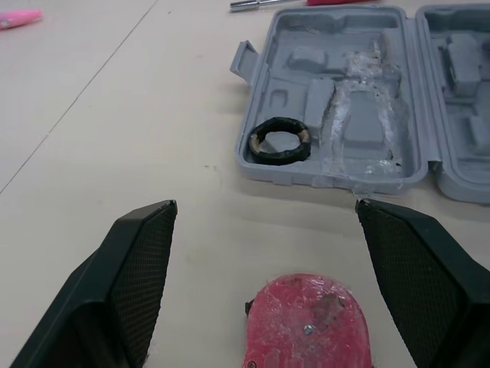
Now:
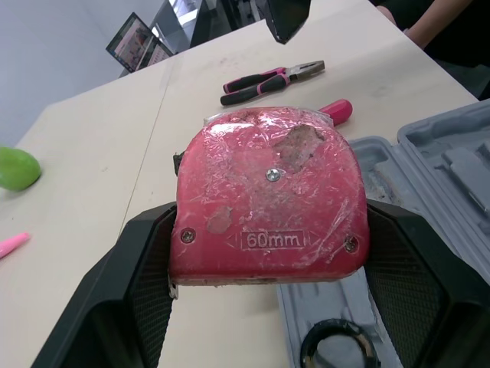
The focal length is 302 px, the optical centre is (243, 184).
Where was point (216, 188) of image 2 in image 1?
moved
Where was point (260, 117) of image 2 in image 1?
moved
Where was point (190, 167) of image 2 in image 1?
moved
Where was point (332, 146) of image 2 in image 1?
moved
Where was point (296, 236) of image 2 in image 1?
moved
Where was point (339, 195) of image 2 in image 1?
moved
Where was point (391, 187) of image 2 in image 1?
[387, 51]
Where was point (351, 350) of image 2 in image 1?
[293, 143]
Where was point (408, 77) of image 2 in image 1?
out of view
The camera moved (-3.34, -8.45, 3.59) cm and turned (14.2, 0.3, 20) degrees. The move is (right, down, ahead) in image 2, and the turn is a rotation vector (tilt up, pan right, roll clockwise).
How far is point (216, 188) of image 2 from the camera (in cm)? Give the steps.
In image 1: it moved, so can't triangulate
Estimated depth ~ 8.8 cm
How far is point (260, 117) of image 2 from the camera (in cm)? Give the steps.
In image 1: it moved, so can't triangulate
Estimated depth ~ 10.2 cm
